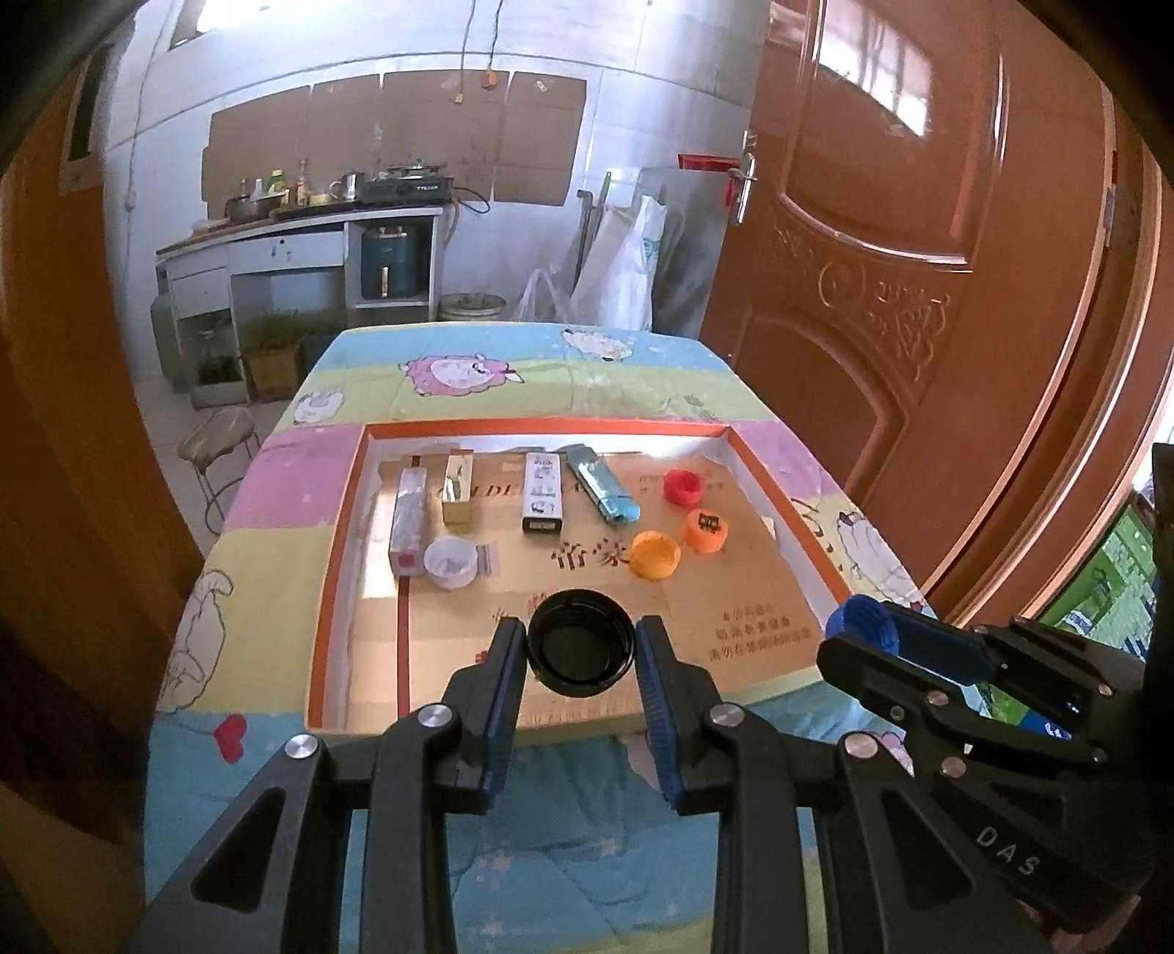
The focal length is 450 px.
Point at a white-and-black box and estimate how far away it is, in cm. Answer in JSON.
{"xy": [544, 494], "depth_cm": 29.6}
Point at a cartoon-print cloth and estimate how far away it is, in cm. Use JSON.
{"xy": [456, 375], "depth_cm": 44.8}
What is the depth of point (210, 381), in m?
1.409
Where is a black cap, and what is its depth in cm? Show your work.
Pixel: (580, 644)
Opposite edges: (581, 588), (581, 698)
Size in pixels = 698 - 588 = 110 px
True size ≈ 3.2 cm
Depth = focal length · true size / size in pixels = 450 · 3.2 / 110 = 13.1 cm
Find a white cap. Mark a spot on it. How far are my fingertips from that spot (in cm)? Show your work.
Where the fingertips would meet: at (582, 630), depth ≈ 13.1 cm
White cap: at (450, 562), depth ≈ 24.9 cm
Forward = object depth - fingertip depth = 24.9 - 13.1 = 11.8 cm
Right of the fingertips ≈ -7.6 cm
Down from the fingertips ≈ -0.6 cm
Distance = √(forward² + right² + down²) = √(11.8² + (-7.6)² + (-0.6)²) = 14.0 cm
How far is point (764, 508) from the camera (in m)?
0.328
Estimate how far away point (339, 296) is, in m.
1.531
